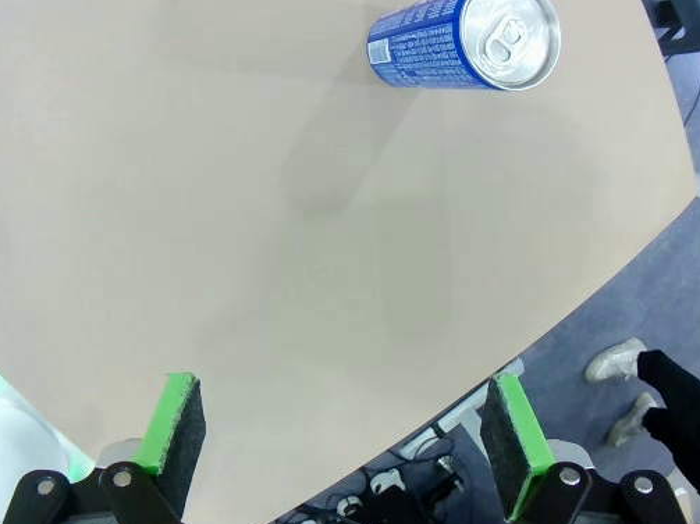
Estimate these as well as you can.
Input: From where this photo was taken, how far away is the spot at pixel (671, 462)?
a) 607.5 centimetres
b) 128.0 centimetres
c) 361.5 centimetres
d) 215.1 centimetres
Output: d
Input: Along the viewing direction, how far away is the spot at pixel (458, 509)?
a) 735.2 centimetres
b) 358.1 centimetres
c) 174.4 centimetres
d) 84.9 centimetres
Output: c
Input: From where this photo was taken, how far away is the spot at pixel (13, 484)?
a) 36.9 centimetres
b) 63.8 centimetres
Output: a
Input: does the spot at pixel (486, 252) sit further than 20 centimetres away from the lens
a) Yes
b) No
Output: a
